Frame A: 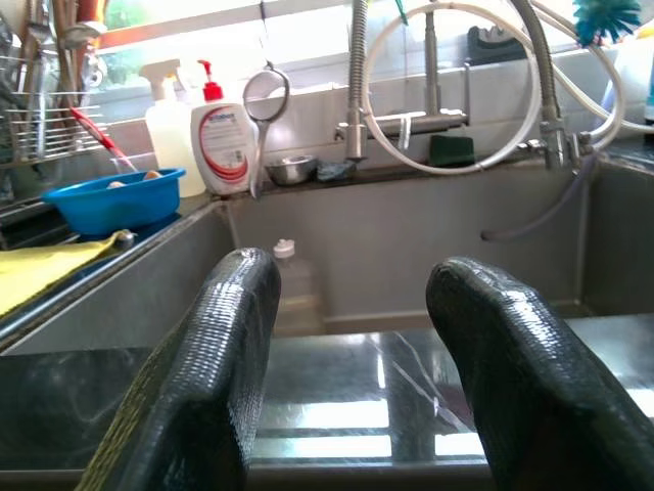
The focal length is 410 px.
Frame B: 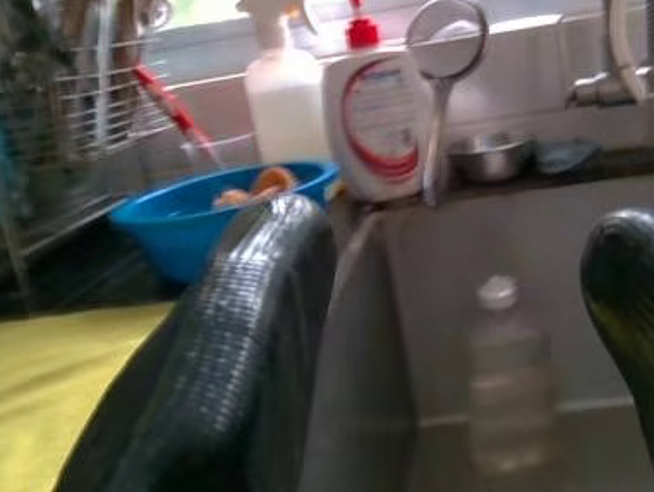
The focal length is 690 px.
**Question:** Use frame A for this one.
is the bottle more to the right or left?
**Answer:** left

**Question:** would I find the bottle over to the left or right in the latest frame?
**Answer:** right

